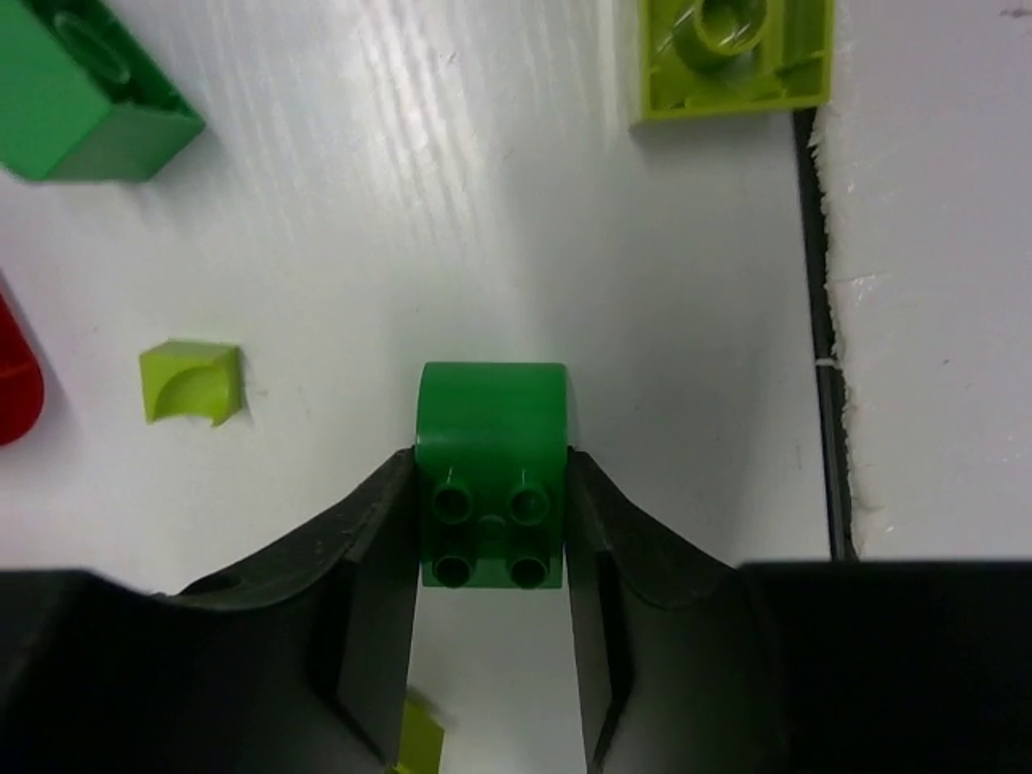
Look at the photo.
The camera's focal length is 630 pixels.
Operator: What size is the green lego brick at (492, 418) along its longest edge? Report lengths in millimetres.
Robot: 49
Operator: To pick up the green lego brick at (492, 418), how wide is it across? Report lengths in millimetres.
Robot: 30
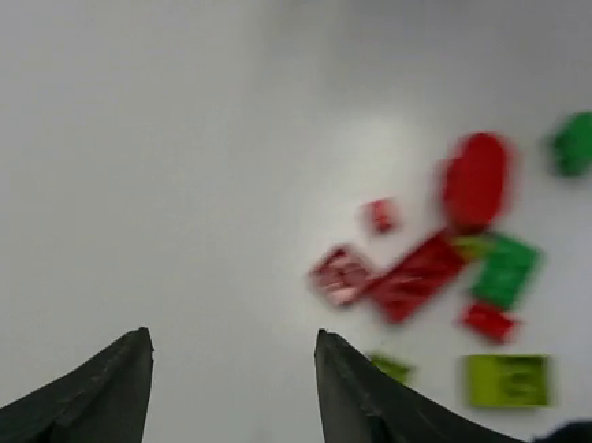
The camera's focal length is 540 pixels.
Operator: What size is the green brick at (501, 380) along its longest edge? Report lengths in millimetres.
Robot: 50
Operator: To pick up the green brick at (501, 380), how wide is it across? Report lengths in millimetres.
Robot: 31
